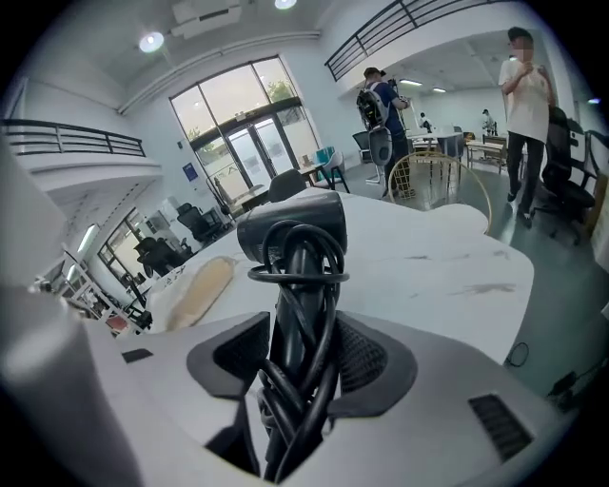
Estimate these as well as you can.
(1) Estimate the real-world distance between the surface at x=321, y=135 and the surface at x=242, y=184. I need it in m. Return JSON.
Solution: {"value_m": 2.90}
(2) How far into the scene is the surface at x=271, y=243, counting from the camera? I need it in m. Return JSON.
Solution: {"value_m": 0.12}
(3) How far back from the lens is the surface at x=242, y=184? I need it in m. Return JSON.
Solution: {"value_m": 4.01}
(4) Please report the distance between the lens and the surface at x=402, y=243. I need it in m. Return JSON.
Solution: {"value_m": 0.19}
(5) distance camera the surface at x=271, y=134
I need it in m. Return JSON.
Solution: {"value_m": 3.76}
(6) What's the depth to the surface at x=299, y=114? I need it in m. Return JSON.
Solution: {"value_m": 3.75}
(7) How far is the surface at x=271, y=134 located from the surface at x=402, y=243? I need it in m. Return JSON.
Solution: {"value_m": 4.94}
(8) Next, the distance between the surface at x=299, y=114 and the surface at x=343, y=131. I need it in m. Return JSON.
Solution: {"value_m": 1.57}
